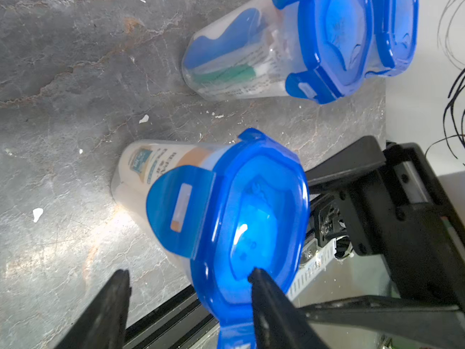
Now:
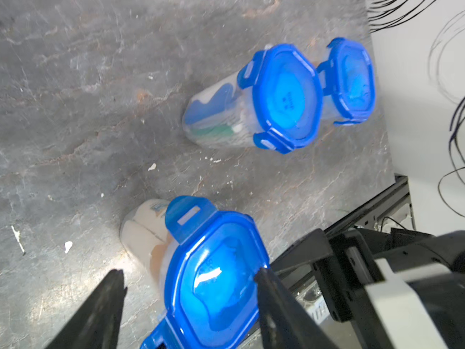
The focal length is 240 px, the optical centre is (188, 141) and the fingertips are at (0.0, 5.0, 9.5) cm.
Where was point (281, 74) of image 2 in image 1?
out of view
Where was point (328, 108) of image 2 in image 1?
[372, 51]
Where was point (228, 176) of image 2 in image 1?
[231, 135]
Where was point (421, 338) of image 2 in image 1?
out of view
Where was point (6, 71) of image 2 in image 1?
out of view
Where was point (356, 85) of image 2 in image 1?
[401, 26]
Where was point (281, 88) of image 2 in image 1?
[334, 11]
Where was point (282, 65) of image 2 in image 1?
out of view
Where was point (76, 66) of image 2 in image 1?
out of view
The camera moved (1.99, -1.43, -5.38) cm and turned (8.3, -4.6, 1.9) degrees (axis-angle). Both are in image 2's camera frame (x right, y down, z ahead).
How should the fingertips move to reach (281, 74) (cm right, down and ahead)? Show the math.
Match in image 1: out of view, so can't triangulate
Estimated depth ≈ 20.2 cm
Right of the camera ≈ 7.9 cm
Down from the camera ≈ -5.3 cm
From the fingertips = (right, down, depth) - fingertips = (7.9, -5.3, 20.2) - (0.0, 5.0, 9.5) = (7.9, -10.3, 10.7) cm
Would closing now pinch that exact spot? no
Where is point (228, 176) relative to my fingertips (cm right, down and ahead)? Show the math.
Match in image 1: (231, 135)
Lens distortion: small
With the camera's turn undone = (231, 135) rotated by (-8.3, 4.6, -1.9) degrees = (252, 168)
Disparity in x = 252 - 228 = 24 px
Pixels from centre = 252 - 188 = 64 px
Depth = (focal length · move right - pixels from centre · move ahead) / disparity = (240 · 1.99 - 64 · (-5.38)) / 24 = (477.6 - (-344.32)) / 24 = 821.92 / 24 = 34.2 cm
Right of the camera ≈ 5.7 cm
Down from the camera ≈ 4.6 cm
From the fingertips = (right, down, depth) - fingertips = (5.7, 4.6, 34.2) - (0.0, 5.0, 9.5) = (5.7, -0.4, 24.7) cm
Would closing now pinch that exact spot? no
